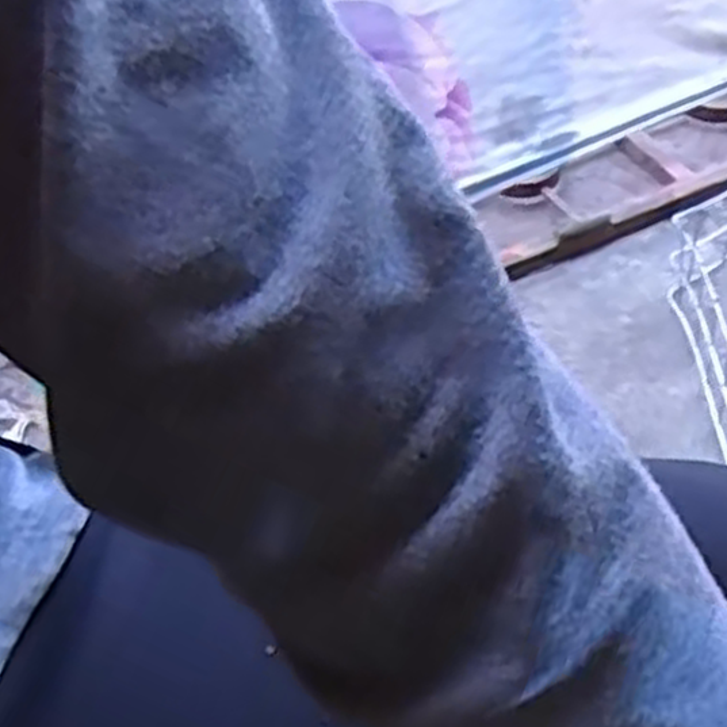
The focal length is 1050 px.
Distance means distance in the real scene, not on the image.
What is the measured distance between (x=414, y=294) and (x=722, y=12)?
120.7 cm

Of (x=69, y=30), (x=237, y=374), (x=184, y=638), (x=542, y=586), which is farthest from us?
(x=184, y=638)

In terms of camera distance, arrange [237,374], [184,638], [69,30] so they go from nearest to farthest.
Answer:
[69,30] → [237,374] → [184,638]

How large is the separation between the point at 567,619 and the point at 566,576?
1.0cm

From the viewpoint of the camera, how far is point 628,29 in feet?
3.99

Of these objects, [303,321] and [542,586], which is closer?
[303,321]

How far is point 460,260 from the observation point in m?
0.20

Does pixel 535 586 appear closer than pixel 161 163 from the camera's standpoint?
No

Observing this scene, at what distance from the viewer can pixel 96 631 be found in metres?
0.39

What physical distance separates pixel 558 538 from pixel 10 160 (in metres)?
0.12

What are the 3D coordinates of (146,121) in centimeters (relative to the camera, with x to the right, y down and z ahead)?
(-3.5, -4.0, 17.3)

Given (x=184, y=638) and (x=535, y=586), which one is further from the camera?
(x=184, y=638)

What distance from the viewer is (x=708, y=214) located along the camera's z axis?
48.47 inches

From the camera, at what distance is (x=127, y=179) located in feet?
0.56

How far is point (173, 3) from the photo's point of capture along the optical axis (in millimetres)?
175

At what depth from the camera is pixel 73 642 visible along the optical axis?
38.6 cm

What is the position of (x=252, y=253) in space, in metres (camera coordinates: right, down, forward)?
(-0.019, -0.019, 0.182)

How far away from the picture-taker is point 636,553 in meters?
0.21

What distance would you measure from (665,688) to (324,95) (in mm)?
137

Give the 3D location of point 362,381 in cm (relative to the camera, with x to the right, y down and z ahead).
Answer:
(0.0, 0.3, 19.6)

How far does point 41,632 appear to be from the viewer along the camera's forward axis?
15.22 inches

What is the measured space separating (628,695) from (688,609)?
2.2 centimetres

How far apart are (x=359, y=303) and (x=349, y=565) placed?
0.05 m
